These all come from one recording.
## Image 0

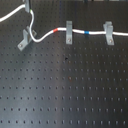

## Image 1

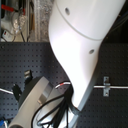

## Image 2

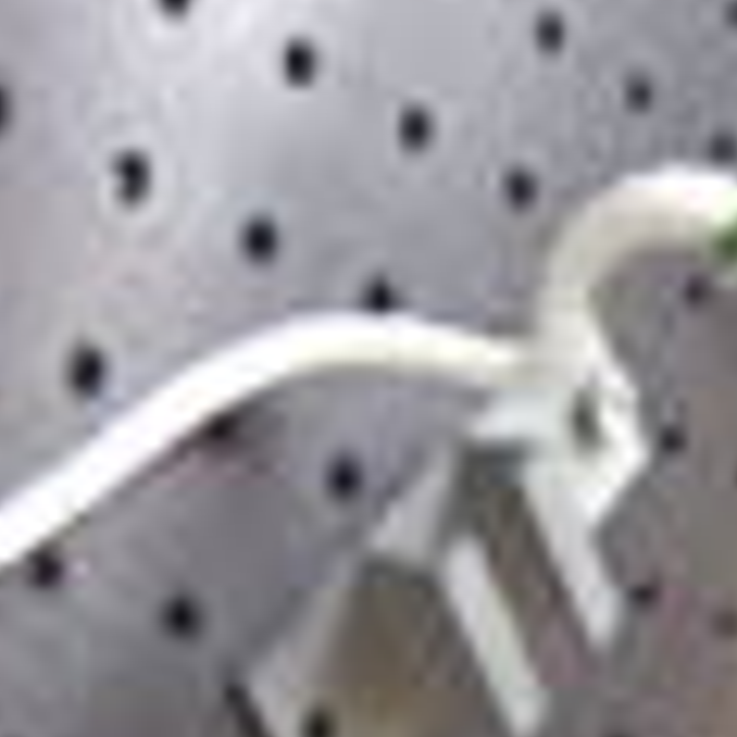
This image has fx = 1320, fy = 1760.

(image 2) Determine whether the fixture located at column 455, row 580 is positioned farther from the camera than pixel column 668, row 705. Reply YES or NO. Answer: NO
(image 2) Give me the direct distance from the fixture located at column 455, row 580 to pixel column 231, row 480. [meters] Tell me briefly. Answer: Around 0.039 m, point to point.
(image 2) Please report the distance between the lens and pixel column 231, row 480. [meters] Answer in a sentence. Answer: It's 0.216 m away.
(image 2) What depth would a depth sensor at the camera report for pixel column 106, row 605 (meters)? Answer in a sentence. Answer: I'd estimate 0.205 m.
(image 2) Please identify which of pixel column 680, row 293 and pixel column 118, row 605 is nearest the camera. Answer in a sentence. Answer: Pretty sure it's pixel column 118, row 605.
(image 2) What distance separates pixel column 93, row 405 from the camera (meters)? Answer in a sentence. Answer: It's about 0.204 m away.
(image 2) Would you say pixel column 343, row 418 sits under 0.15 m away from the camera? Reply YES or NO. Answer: NO
